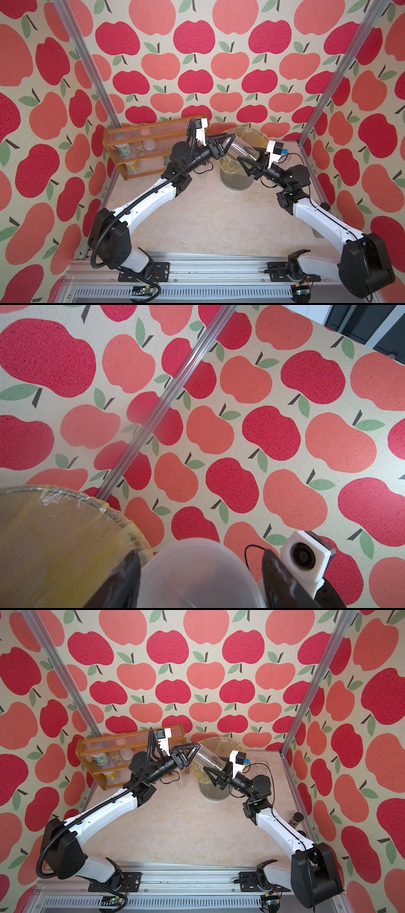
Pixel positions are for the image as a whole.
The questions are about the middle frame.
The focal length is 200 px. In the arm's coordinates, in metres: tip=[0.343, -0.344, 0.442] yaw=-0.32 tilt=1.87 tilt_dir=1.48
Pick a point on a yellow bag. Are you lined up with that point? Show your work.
Yellow bag: pixel (43, 492)
Going straight down, the gripper lands at: (201, 559)
Error right in the picture ≈ -0.165 m
Error up in the picture ≈ 0.190 m
Picture right, in the arm's axes = (cos(yaw), sin(yaw)) = (cos(-0.32), sin(-0.32)) = (0.949, -0.315)
Picture up, in the arm's axes = (-sin(yaw), cos(yaw)) = (0.315, 0.949)
Move = error right × picture right + error up × picture up = -0.165 × (0.949, -0.315) + 0.190 × (0.315, 0.949) = (-0.097, 0.232) m
Goal = tip + move = (0.343, -0.344) + (-0.097, 0.232) = (0.246, -0.112) m
Distance to move = √((-0.097)² + 0.232²) = 0.251 m
Lined up (within 0.02 m)? 0.251 ≥ 0.02, so no
